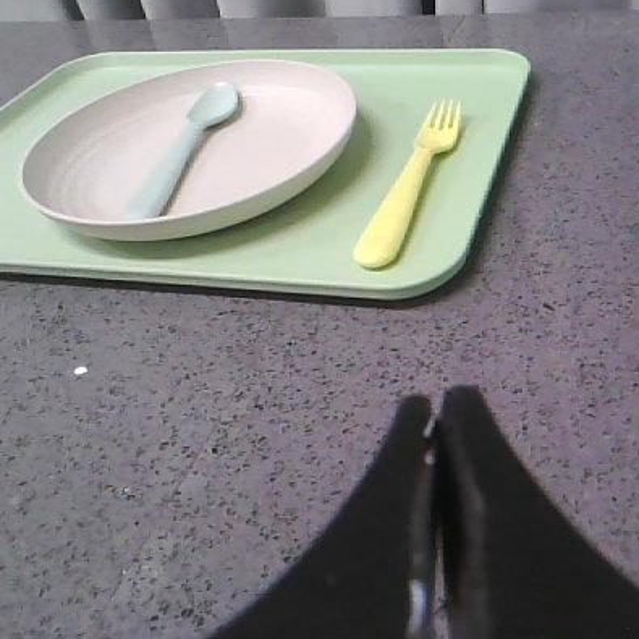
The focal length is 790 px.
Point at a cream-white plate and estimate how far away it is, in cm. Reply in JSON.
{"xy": [290, 130], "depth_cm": 51.8}
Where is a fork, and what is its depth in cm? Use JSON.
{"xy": [380, 243], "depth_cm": 39.6}
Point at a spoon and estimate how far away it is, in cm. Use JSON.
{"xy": [219, 102], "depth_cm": 54.5}
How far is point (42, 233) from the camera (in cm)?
45.7
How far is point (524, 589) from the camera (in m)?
0.07
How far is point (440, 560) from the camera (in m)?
0.10
